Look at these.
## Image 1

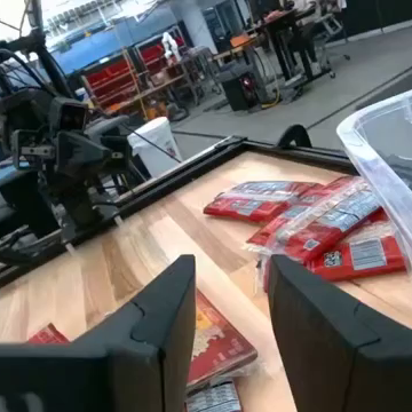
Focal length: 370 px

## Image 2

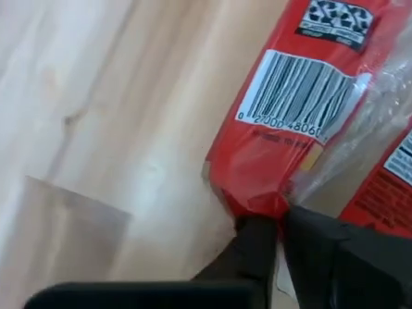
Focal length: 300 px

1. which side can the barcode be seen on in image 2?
right
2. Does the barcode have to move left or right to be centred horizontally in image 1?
left
